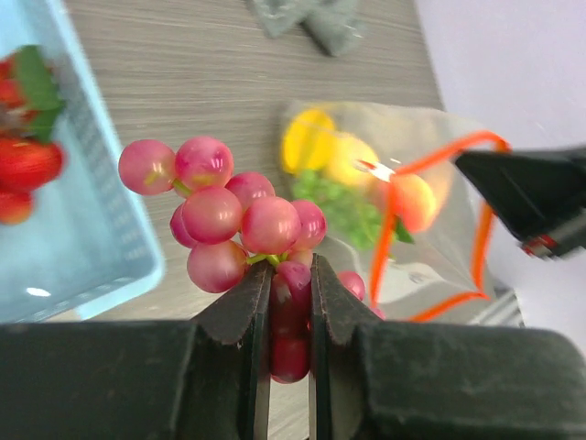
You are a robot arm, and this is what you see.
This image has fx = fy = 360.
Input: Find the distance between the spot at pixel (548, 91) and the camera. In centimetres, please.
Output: I'd estimate 61.8 centimetres.
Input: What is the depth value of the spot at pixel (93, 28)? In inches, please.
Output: It's 13.8 inches away.
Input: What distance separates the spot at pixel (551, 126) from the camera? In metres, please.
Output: Somewhere near 0.623 metres.
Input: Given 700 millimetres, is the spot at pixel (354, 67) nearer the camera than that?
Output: yep
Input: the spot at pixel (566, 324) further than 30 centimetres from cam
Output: yep
